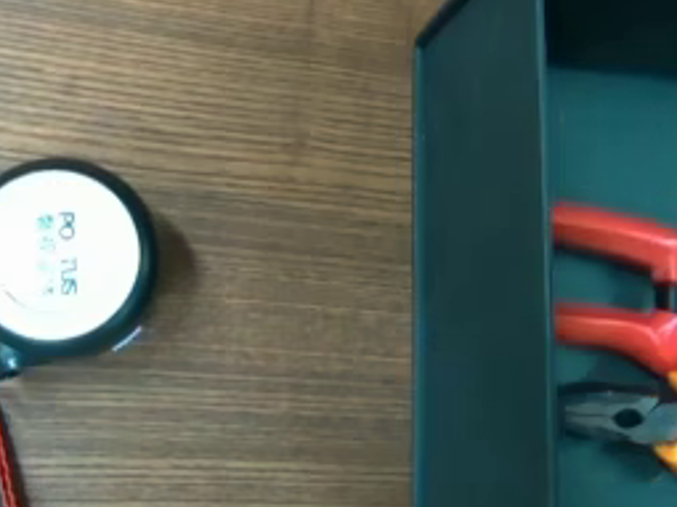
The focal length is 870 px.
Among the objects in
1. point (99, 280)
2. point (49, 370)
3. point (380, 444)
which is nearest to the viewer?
point (99, 280)

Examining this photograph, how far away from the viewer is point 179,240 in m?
0.267

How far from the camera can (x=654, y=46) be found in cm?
29.6

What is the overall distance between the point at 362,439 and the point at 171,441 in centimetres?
6.0

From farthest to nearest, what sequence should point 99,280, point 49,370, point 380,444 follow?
point 380,444
point 49,370
point 99,280

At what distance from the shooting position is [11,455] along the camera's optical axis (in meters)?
0.243

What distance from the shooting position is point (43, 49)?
26.6cm

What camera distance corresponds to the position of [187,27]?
0.919 feet

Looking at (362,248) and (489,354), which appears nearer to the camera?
(489,354)

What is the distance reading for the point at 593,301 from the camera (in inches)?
11.91

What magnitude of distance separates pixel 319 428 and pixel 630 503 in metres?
0.111

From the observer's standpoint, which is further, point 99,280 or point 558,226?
point 558,226

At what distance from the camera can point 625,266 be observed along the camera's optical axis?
30.8 centimetres

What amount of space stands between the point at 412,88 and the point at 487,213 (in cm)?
7.4

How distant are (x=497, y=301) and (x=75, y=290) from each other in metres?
0.111

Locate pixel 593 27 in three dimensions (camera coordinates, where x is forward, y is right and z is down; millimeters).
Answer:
(282, 83, -74)

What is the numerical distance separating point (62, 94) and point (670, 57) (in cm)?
20.7

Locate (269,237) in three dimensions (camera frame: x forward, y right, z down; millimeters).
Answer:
(276, -22, -5)

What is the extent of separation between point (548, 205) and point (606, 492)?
0.126 meters

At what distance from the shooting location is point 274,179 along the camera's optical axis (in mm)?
279

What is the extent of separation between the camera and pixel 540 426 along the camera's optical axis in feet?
0.683

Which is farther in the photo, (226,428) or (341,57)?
(341,57)

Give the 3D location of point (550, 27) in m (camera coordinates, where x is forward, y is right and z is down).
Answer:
(0.284, 0.070, -0.074)
